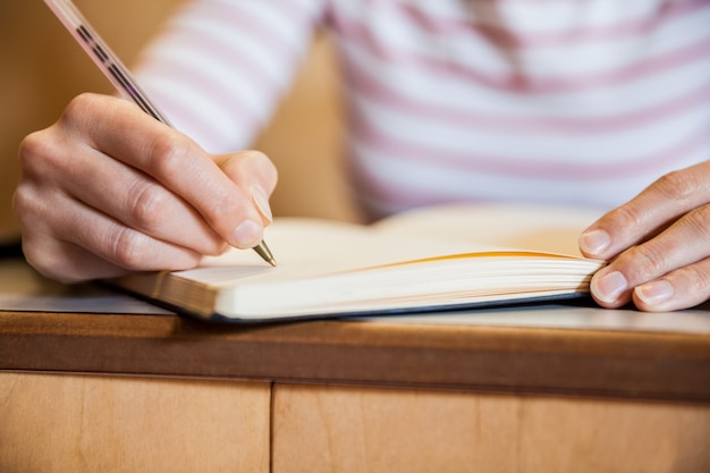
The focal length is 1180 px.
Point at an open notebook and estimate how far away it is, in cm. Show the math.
Location: (388, 267)
Edges: (112, 284), (602, 263)
Size in pixels = sqrt((602 - 112)^2 + (284 - 263)^2) = 490 px
True size: about 19.0 cm
Distance = focal length * true size / size in pixels = 1180 * 19.0 / 490 = 45.8 cm
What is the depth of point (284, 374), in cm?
43.0
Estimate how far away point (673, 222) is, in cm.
49.5
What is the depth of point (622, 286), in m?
0.47
